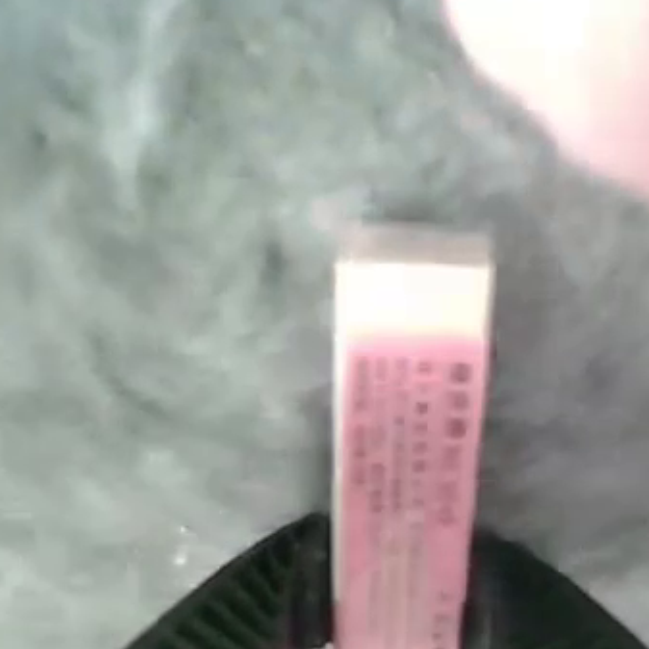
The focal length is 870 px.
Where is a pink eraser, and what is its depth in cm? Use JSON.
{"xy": [411, 303], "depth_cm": 8.6}
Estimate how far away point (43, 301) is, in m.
0.102
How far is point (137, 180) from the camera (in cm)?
9.4
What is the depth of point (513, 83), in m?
0.089
